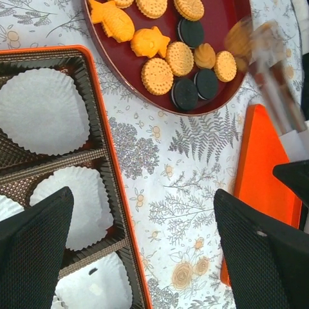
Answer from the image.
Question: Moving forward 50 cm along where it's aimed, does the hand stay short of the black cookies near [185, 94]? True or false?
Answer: False

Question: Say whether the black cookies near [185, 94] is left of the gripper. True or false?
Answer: False

